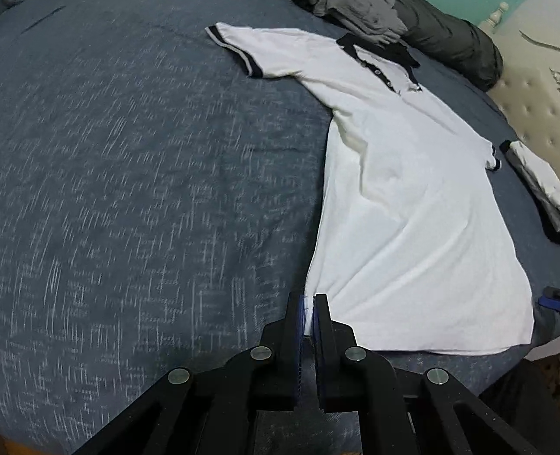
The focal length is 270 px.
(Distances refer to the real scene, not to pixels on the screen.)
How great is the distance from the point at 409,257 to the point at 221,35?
410mm

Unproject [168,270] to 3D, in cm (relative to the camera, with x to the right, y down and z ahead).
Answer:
(-7.7, 2.9, 17.1)

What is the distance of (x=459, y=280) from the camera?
0.860 ft

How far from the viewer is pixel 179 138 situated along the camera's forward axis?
0.23 meters

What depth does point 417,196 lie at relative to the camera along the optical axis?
1.010 ft

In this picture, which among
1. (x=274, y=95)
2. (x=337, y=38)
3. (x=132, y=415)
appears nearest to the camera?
(x=132, y=415)

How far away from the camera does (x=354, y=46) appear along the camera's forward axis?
51.6cm

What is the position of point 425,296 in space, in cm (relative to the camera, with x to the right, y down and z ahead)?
(14.6, 7.0, 23.4)

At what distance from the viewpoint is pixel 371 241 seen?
24.3cm

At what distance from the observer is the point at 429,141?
0.41 metres

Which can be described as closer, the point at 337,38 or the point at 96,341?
the point at 96,341

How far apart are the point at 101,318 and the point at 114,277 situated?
0.03 metres

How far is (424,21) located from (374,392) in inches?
49.56

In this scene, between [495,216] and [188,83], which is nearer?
[188,83]

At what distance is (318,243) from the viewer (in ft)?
0.67

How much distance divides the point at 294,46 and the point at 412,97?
0.944 ft

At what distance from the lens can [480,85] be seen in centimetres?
87.6

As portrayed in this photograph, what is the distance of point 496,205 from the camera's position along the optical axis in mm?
403

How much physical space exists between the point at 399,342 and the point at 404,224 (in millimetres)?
130

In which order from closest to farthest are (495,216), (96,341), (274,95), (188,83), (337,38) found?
(96,341), (188,83), (274,95), (495,216), (337,38)

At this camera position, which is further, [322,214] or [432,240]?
[432,240]

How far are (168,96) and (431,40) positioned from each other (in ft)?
3.67

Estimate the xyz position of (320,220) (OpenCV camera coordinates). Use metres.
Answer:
(0.033, -0.006, 0.218)
